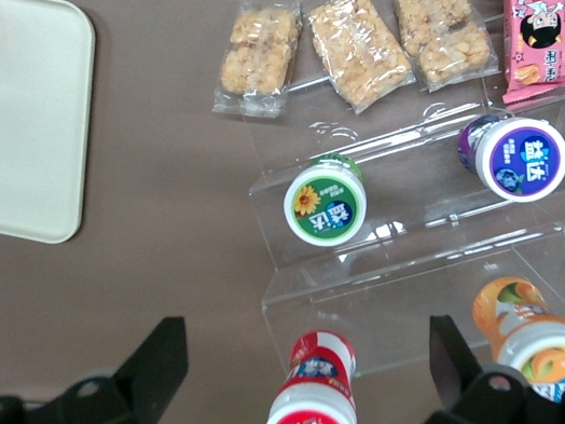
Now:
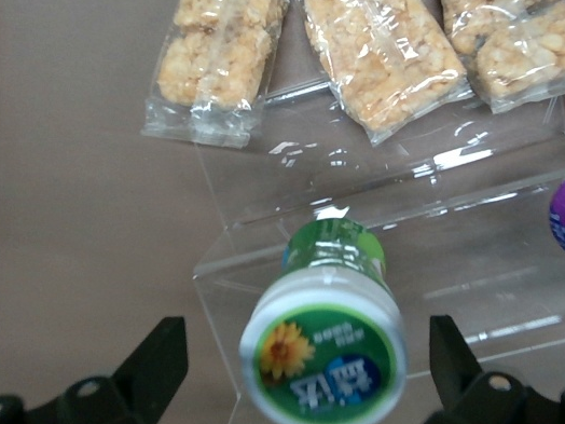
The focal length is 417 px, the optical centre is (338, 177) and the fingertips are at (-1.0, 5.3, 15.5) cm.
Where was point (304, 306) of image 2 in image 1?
[314, 177]
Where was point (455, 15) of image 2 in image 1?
[406, 32]
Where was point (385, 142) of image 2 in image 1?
[365, 113]
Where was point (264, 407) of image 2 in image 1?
[297, 231]
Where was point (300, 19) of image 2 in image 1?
[309, 37]
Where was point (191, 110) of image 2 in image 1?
[243, 95]
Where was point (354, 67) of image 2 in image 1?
[344, 66]
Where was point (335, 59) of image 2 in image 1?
[332, 61]
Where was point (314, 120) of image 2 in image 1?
[320, 101]
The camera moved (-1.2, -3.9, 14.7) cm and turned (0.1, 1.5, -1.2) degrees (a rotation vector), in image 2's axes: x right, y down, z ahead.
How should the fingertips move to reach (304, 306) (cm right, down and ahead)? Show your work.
Same point in image 1: (314, 177)
Lens distortion: small
Without the rotation = (314, 177) rotated by (-0.1, -1.5, 1.2) degrees = (303, 177)
Shift in y = 177 − 306 = -129 px
Pixels from centre = 177 − 177 = 0 px
Depth = (focal length × move down − pixels from centre × move ahead) / shift = (417 × (-3.9) − 0 × 14.7) / (-129) = (-1626.3 − 0) / (-129) = -1626.3 / (-129) = 12.6 cm
Right of the camera = (x − centre x) × depth / focal length = (304 − 338) × 12.6 / 417 = -1.0 cm
Down from the camera = (y − centre y) × depth / focal length = (306 − 177) × 12.6 / 417 = 3.9 cm
From the fingertips = (right, down, depth) − fingertips = (-1.0, 3.9, 12.6) − (-1.0, 5.3, 15.5) = (0.0, -1.4, -2.9) cm
Between the fingers? maybe
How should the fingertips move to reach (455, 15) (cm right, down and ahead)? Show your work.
Same point in image 1: (406, 32)
Lens distortion: small
Without the rotation = (406, 32) rotated by (-0.1, -1.5, 1.2) degrees = (398, 35)
Shift in x = 398 − 455 = -57 px
Pixels from centre = 398 − 338 = 60 px
Depth = (focal length × move right − pixels from centre × move ahead) / shift = (417 × (-1.2) − 60 × 14.7) / (-57) = (-500.4 − 882) / (-57) = -1382.4 / (-57) = 24.3 cm
Right of the camera = (x − centre x) × depth / focal length = (455 − 338) × 24.3 / 417 = 6.8 cm
Down from the camera = (y − centre y) × depth / focal length = (15 − 177) × 24.3 / 417 = -9.4 cm
From the fingertips = (right, down, depth) − fingertips = (6.8, -9.4, 24.3) − (-1.0, 5.3, 15.5) = (7.8, -14.7, 8.8) cm
Between the fingers? no
